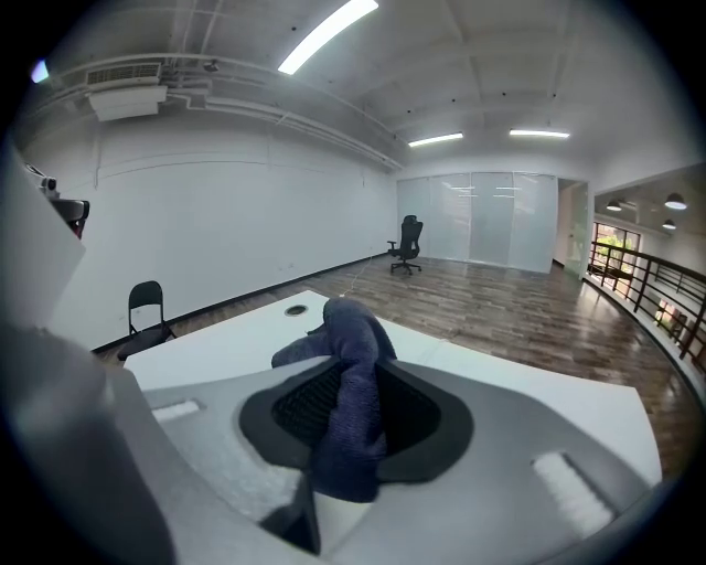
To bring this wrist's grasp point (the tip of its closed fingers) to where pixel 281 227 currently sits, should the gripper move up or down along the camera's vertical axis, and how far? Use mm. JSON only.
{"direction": "up", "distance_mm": 879}

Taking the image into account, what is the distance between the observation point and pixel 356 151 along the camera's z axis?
2.955 metres

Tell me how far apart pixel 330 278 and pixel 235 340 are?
274.3 centimetres

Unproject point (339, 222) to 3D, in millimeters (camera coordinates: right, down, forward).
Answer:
(-396, -1177, 3352)

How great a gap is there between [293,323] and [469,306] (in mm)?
2008

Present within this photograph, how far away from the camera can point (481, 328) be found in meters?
1.323

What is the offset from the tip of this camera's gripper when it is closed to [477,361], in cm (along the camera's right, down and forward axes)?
(20.2, 8.3, 11.7)

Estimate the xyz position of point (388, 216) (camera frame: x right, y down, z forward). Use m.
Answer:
(0.876, -1.779, 4.572)

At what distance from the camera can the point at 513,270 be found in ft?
9.345

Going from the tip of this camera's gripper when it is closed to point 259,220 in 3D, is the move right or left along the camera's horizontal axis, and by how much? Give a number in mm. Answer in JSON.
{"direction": "left", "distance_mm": 1466}

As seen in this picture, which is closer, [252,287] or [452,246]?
[252,287]

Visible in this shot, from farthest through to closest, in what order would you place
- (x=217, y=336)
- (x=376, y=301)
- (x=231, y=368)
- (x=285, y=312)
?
(x=376, y=301) > (x=285, y=312) > (x=217, y=336) > (x=231, y=368)

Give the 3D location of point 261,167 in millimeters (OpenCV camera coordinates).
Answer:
(-1434, -1665, 2008)

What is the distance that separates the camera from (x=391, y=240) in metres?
4.888

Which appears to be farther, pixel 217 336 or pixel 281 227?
pixel 281 227

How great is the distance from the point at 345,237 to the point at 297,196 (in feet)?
4.451

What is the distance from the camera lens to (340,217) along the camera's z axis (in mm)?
3341

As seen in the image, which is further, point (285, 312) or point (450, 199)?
point (450, 199)

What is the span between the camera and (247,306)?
2038 millimetres

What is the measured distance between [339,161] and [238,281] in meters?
2.923

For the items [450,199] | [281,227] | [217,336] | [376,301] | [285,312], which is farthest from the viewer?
[450,199]

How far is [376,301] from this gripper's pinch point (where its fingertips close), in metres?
1.995

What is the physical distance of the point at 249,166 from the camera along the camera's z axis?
6.130ft

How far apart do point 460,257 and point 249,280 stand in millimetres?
4516

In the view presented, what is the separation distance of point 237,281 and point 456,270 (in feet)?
12.655

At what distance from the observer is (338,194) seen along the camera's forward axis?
124.84 inches

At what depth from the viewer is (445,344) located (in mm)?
274
